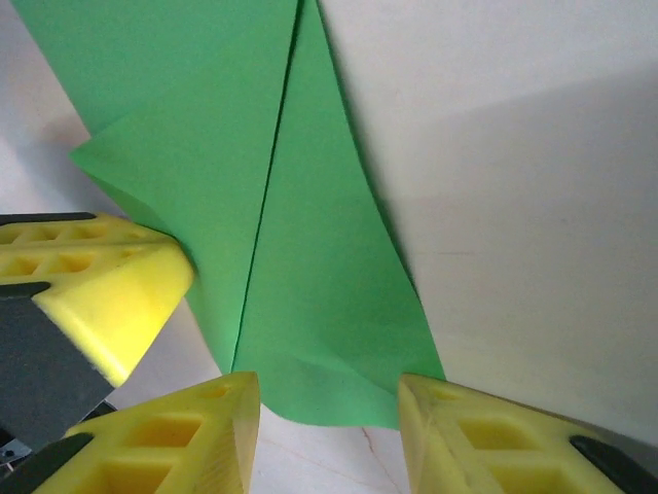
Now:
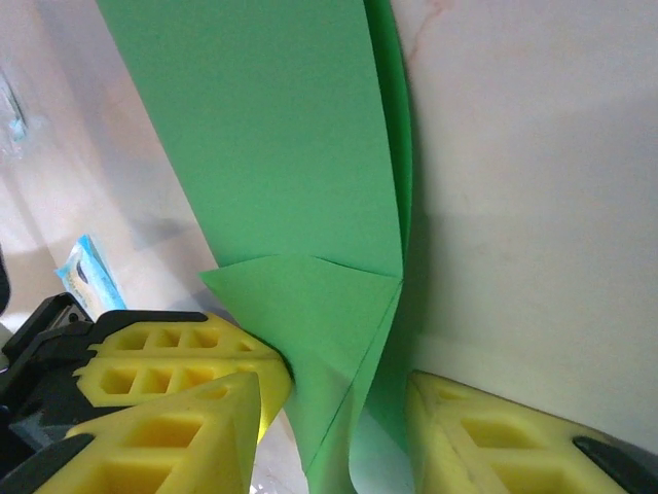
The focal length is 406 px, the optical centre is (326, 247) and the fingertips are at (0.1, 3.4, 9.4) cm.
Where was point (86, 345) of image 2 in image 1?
out of view
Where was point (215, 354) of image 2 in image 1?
[99, 242]
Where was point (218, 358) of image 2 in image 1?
[102, 245]
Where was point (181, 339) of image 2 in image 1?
[60, 233]
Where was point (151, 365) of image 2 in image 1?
[19, 254]
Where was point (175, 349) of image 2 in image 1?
[51, 241]
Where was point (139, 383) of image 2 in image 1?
[1, 269]
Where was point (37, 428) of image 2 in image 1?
out of view
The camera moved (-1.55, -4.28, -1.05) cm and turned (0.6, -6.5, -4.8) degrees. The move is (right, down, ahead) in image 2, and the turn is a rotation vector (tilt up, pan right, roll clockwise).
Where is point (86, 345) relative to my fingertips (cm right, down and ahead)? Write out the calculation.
Match in image 1: out of view, so can't triangulate
Estimated depth ~ 13.8 cm
Right of the camera ~ -8.3 cm
Down from the camera ~ 3.4 cm
From the fingertips = (right, down, depth) - fingertips = (-8.3, 3.4, 13.8) - (0.1, 3.4, 9.4) = (-8.4, 0.0, 4.4) cm
Between the fingers? no
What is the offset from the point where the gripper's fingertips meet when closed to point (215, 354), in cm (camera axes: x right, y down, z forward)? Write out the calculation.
Match in image 1: (99, 242)
Lens distortion: small
Corrected for the turn = (99, 242) rotated by (-0.6, 6.5, 4.8) degrees = (157, 230)
Parallax in y = 230 - 354 = -124 px
Pixels from centre = 230 - 247 = -17 px
Depth = (focal length * move down - pixels from centre * move ahead) / parallax = (406 * (-4.28) - (-17) * (-1.05)) / (-124) = (-1737.68 - 17.85) / (-124) = -1755.53 / (-124) = 14.2 cm
Right of the camera = (x - centre x) * depth / focal length = (215 - 326) * 14.2 / 406 = -3.9 cm
Down from the camera = (y - centre y) * depth / focal length = (354 - 247) * 14.2 / 406 = 3.7 cm
From the fingertips = (right, down, depth) - fingertips = (-3.9, 3.7, 14.2) - (0.1, 3.4, 9.4) = (-4.0, 0.3, 4.8) cm
Between the fingers? no
